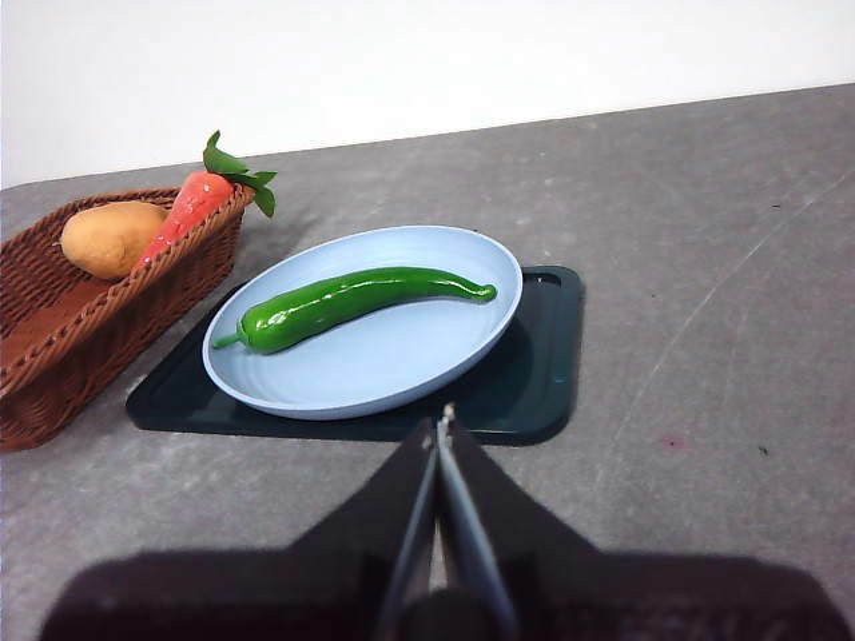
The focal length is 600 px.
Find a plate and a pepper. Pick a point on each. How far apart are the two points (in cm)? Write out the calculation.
Plate: pixel (384, 359), depth ≈ 35.6 cm
Pepper: pixel (303, 313), depth ≈ 37.5 cm
Difference across the image ≈ 5.9 cm
Depth difference = 37.5 − 35.6 = 1.9 cm
Straight-line distance = √(difference across the image² + depth difference²) = √(5.9² + 1.9²) = 6.2 cm
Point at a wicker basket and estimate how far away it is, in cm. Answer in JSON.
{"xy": [72, 327], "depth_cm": 34.1}
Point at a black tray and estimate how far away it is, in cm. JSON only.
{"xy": [515, 399], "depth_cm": 31.0}
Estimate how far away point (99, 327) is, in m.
0.354
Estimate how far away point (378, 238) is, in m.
0.444
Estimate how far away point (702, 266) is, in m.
0.389
